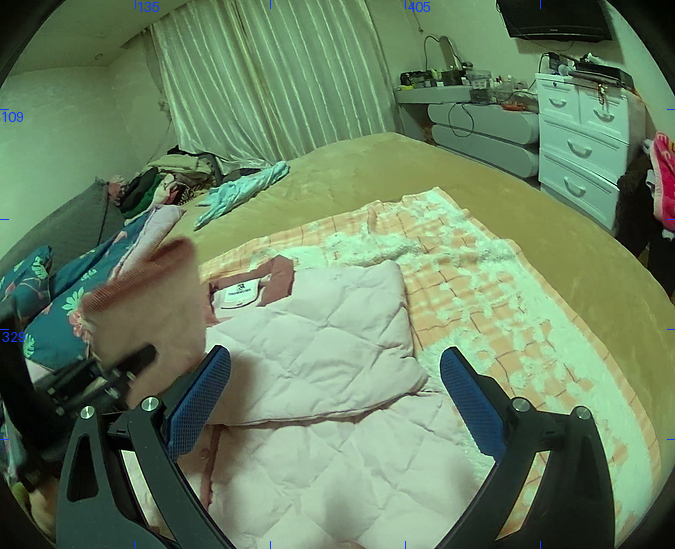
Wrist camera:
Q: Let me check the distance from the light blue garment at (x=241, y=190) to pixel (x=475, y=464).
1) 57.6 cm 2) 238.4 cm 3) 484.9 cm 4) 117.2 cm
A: 4
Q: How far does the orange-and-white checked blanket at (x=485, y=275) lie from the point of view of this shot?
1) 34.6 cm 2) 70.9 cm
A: 1
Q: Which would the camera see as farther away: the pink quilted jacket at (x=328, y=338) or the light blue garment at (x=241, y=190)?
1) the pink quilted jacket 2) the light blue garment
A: 2
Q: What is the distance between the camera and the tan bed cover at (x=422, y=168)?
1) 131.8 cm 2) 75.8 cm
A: 2
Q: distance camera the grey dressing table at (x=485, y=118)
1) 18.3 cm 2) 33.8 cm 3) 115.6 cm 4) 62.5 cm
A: 3
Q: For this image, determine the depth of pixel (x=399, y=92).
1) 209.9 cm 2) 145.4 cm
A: 1
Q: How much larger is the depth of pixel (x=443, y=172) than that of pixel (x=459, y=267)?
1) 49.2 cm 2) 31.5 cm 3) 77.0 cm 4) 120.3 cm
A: 2
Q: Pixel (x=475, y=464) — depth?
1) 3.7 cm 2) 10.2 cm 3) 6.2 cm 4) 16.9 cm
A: 4
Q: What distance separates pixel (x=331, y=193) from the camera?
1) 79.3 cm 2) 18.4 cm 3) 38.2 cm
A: 1
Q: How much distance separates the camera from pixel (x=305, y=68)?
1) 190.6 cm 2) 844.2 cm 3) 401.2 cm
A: 1
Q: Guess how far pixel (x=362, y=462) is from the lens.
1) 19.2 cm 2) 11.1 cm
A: 1
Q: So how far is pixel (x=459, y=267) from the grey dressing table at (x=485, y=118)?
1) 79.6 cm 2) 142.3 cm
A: 2
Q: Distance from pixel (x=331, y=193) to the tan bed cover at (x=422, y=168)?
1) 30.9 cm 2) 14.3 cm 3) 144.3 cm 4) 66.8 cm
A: 1
